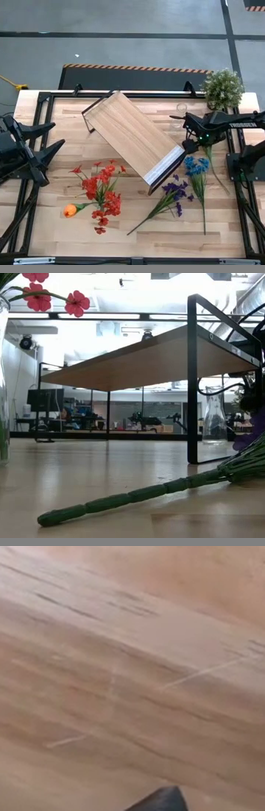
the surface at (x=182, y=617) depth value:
10.2 centimeters
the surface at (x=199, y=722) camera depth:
10.7 centimeters
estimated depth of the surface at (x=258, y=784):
10.8 centimeters
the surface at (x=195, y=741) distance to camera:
10.8 centimeters
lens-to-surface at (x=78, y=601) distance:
10.5 centimeters
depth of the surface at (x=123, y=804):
11.5 centimeters
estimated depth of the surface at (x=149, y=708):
10.8 centimeters
